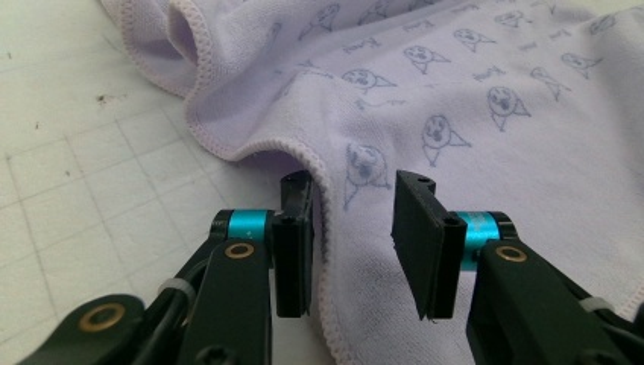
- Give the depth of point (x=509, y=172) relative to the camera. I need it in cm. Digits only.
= 15.6
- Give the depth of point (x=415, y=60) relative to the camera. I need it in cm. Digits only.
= 19.9
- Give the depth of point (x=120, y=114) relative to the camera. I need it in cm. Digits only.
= 14.7
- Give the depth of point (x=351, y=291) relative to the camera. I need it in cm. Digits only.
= 9.3
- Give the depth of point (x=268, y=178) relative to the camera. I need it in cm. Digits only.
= 12.8
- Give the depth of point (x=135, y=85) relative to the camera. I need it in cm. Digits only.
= 16.1
